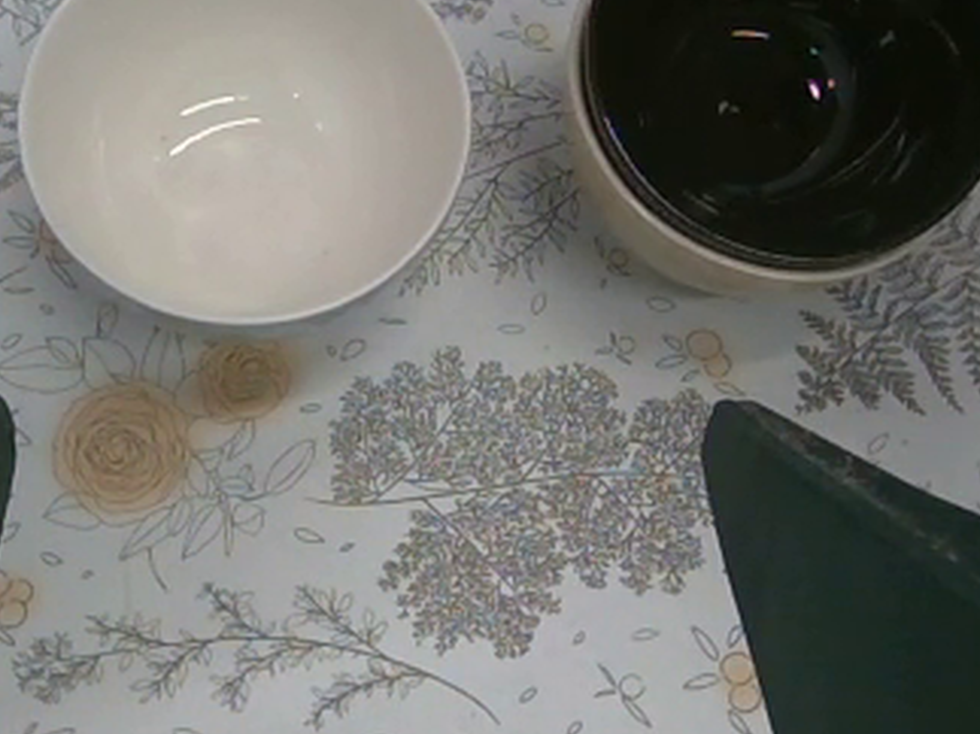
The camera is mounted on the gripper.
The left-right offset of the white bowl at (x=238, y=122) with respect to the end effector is 4 centimetres left.
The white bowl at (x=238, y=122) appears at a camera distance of 36 centimetres.
